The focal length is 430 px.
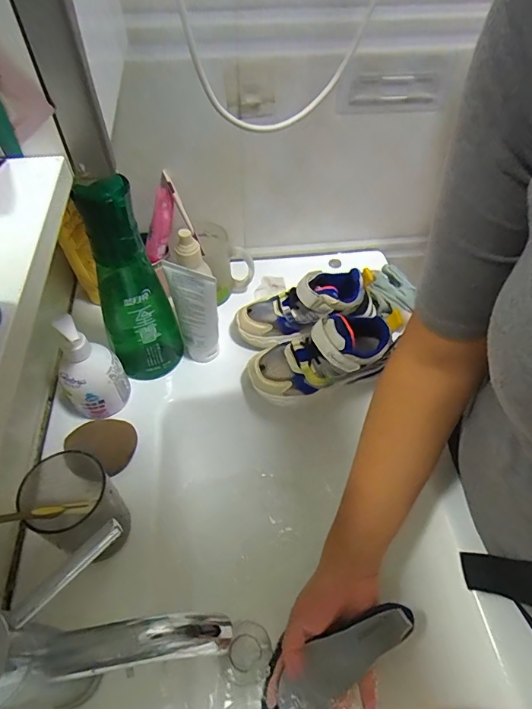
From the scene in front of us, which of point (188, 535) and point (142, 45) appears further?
point (188, 535)

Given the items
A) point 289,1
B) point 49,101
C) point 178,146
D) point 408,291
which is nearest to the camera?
point 49,101

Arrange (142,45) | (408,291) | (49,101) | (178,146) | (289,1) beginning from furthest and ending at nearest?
(408,291) → (178,146) → (289,1) → (142,45) → (49,101)

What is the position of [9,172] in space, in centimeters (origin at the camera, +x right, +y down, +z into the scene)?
(-15.1, -10.7, 25.4)

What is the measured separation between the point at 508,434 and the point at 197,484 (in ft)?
1.177

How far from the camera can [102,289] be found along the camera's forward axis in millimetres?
463

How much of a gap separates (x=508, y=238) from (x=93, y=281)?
49.2 centimetres

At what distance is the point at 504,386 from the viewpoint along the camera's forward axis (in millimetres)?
227

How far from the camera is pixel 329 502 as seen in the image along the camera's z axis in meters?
0.565

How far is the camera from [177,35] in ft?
1.428

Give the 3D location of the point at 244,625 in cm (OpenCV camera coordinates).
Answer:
(-2.5, 31.3, 49.6)

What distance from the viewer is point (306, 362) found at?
0.504m

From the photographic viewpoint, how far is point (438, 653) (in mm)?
422

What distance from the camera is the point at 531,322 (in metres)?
0.210

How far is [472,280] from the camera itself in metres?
0.291

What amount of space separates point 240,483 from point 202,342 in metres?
0.189

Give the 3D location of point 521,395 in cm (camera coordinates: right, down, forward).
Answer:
(12.8, 2.0, 21.6)

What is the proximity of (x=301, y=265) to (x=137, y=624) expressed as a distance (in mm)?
527

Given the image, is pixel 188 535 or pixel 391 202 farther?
pixel 391 202

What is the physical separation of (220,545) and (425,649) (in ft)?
0.812

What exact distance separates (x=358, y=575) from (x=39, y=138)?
442 mm

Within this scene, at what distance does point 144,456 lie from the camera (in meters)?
0.518

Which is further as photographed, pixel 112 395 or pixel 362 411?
pixel 362 411
